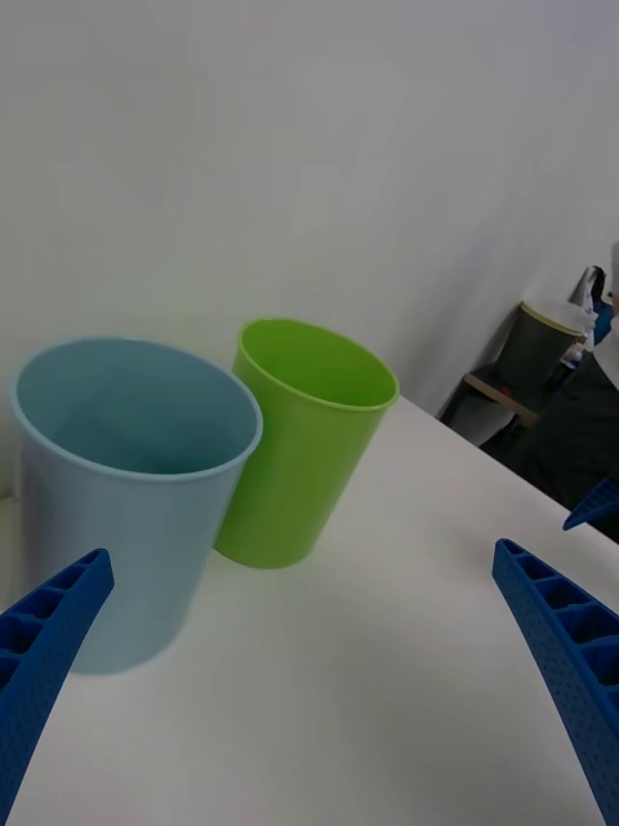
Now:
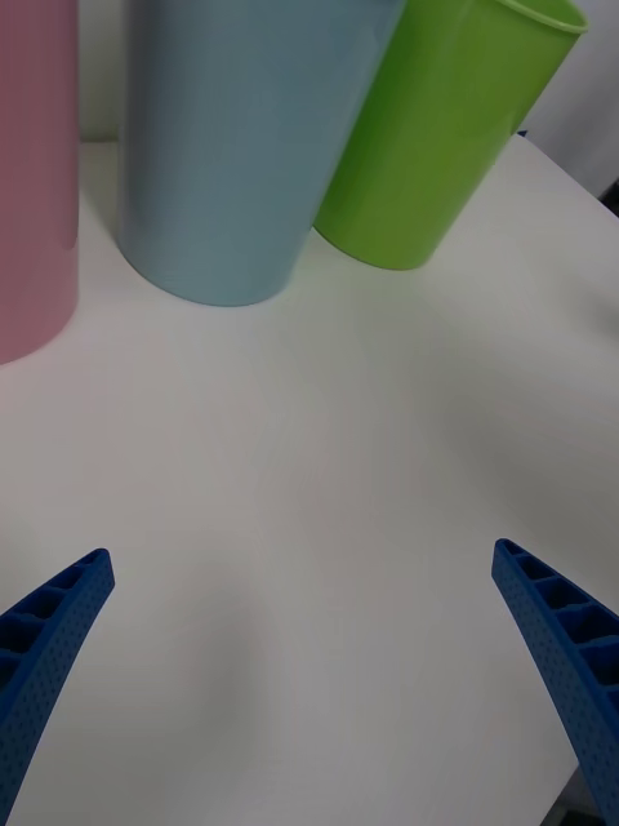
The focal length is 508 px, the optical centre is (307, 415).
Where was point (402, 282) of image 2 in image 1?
[296, 578]
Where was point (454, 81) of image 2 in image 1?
[304, 448]
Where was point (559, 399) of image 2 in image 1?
[454, 670]
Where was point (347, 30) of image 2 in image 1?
[208, 496]
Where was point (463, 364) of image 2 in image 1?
[363, 659]
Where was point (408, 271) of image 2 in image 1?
[299, 563]
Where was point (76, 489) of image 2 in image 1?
out of view
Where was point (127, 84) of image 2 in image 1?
[21, 530]
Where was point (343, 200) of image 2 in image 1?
[230, 525]
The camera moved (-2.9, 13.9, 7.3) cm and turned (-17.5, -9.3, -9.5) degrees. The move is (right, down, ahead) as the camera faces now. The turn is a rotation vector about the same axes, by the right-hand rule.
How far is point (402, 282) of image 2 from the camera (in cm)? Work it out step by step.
Same point in image 1: (296, 578)
Lens distortion: small
Corrected for the turn = (296, 578) rotated by (17.5, 9.3, 9.5) degrees = (365, 421)
Parallax in y = 421 − 282 = 139 px
Pixels from centre = 421 − 415 = 6 px
Depth = (focal length × move down − pixels from centre × move ahead) / parallax = (508 × 13.9 − 6 × 7.3) / 139 = (7061.2 − 43.8) / 139 = 7017.4 / 139 = 50.5 cm
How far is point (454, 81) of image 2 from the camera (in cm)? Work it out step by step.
Same point in image 1: (304, 448)
Lens distortion: small
Corrected for the turn = (304, 448) rotated by (17.5, 9.3, 9.5) degrees = (396, 296)
Parallax in y = 296 − 81 = 215 px
Pixels from centre = 296 − 415 = -119 px
Depth = (focal length × move down − pixels from centre × move ahead) / parallax = (508 × 13.9 − (-119) × 7.3) / 215 = (7061.2 − (-868.7)) / 215 = 7929.9 / 215 = 36.9 cm
